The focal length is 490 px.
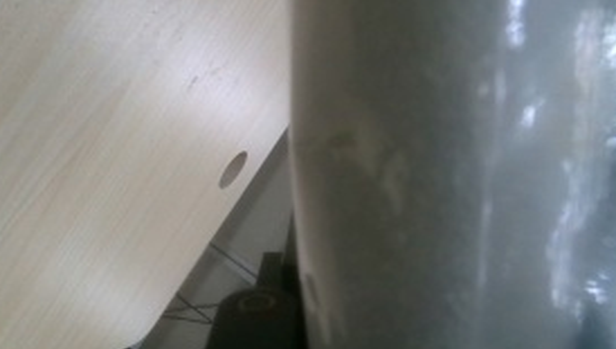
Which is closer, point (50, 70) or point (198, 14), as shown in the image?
point (50, 70)

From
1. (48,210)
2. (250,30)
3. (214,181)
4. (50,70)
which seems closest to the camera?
(50,70)

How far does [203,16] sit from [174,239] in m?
0.287

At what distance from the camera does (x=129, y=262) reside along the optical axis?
0.477 m

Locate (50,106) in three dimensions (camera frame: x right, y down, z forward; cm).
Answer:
(-13.4, -3.5, 26.3)

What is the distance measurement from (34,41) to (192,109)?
17.8 cm

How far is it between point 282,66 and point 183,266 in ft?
0.960

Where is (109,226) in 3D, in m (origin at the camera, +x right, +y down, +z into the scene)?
(-0.159, 0.042, 0.399)

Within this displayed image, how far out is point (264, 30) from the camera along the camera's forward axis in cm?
43.2

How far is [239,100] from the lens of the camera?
1.557 feet

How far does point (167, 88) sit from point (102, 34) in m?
0.090

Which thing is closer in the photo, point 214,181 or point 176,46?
point 176,46

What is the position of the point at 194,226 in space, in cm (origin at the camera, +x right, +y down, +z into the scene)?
(-13.3, 6.2, 58.5)

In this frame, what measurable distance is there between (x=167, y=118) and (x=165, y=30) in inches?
3.27

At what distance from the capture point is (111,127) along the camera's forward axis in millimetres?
322

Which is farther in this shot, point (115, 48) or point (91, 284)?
point (91, 284)

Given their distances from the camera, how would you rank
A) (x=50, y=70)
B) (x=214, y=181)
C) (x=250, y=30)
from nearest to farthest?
(x=50, y=70)
(x=250, y=30)
(x=214, y=181)

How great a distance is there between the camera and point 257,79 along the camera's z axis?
1.589ft

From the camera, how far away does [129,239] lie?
1.468 feet

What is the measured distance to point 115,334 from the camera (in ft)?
1.836

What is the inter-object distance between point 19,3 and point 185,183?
0.931ft

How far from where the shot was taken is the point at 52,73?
0.250 metres

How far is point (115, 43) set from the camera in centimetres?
27.9
